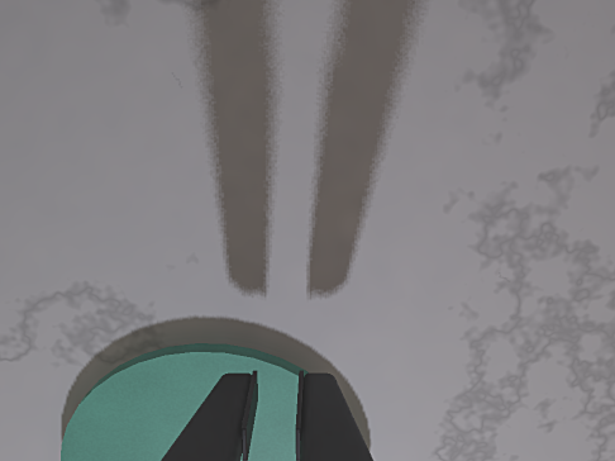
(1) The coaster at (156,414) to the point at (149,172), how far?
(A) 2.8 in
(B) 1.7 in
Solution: A
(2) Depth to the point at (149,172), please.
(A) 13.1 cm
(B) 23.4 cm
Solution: A
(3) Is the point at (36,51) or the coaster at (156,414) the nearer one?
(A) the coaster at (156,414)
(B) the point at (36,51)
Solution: B
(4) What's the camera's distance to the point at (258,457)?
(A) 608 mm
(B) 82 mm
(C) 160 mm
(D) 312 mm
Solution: C
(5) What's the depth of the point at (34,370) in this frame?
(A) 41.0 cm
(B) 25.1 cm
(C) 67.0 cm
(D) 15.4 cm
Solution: D
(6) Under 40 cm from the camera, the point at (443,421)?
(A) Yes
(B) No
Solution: A
